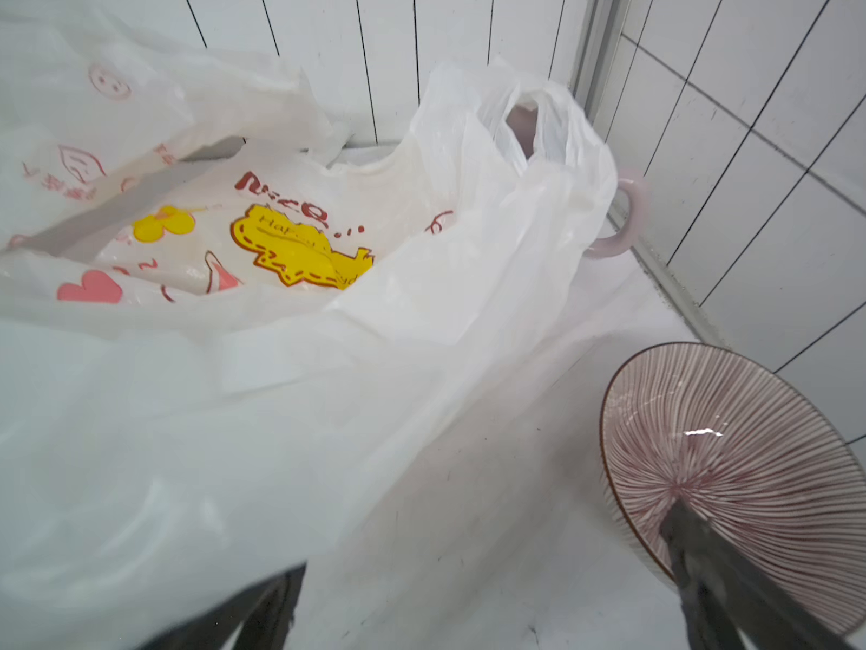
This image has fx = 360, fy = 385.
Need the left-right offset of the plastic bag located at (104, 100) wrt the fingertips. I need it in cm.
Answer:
Roughly 18.2 centimetres to the left.
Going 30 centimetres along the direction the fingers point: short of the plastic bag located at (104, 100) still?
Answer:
nope
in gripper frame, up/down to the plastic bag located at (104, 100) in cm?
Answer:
That's 10.0 centimetres up, gripper frame.
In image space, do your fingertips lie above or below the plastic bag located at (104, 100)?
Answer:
In the frame, the fingertips are below the plastic bag located at (104, 100).
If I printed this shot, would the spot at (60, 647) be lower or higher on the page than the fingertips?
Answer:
In the shot, the spot at (60, 647) appears lower than the fingertips.
